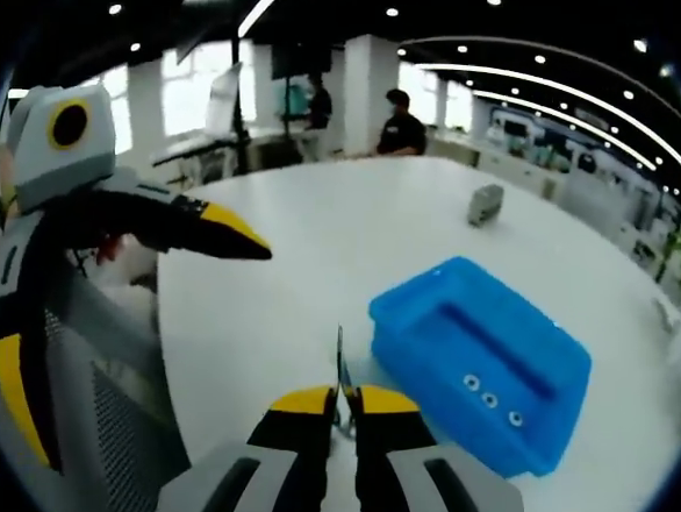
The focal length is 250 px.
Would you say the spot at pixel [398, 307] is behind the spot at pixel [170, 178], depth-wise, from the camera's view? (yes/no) No
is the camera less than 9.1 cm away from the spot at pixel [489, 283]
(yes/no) No
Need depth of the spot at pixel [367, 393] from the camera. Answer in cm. I'd estimate 9.0 cm.
